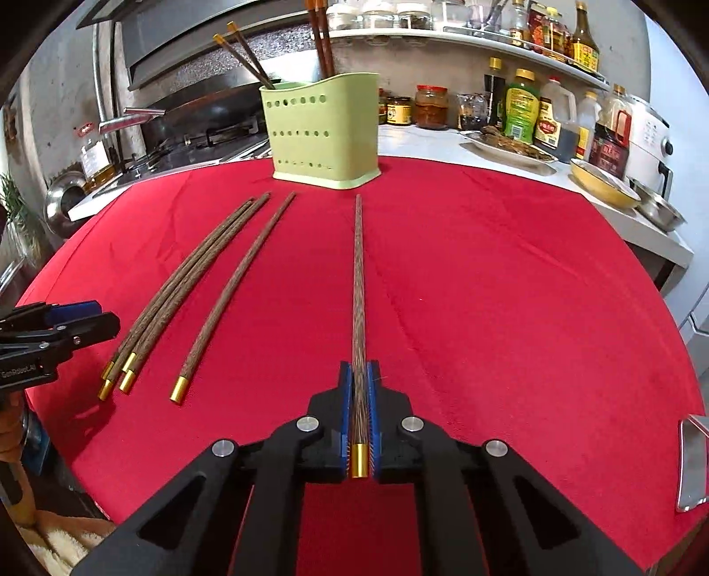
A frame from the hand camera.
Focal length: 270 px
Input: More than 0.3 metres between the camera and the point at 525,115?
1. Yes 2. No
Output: 1
